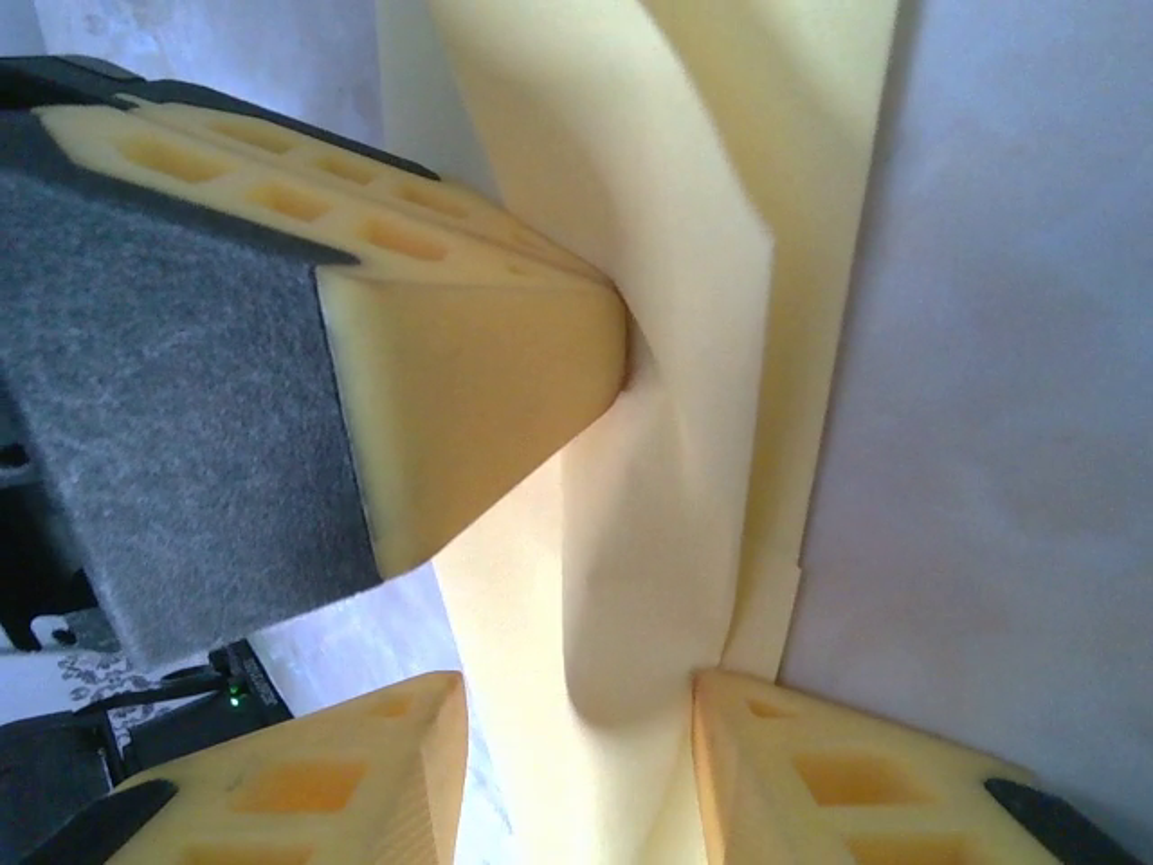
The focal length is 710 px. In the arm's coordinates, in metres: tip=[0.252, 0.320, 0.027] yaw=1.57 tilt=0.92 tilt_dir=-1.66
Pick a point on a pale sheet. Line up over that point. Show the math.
Pale sheet: at (590, 590)
Spot straight below the gripper: (656, 665)
Offset right in the image ≈ -0.015 m
Offset up in the image ≈ 0.006 m
Image right, in the arm's axes = (cos(yaw), sin(yaw)) = (cos(1.57), sin(1.57)) = (0.001, 1.000)
Image up, in the arm's axes = (-sin(yaw), cos(yaw)) = (-1.000, 0.001)
Move = offset right × image right + offset up × image up = -0.015 × (0.001, 1.000) + 0.006 × (-1.000, 0.001) = (-0.006, -0.015) m
New position = tip + move = (0.252, 0.320) + (-0.006, -0.015) = (0.246, 0.305) m
Distance to move = √((-0.006)² + (-0.015)²) = 0.016 m
Lined up already (within 0.02 m)? 0.016 < 0.02, so yes
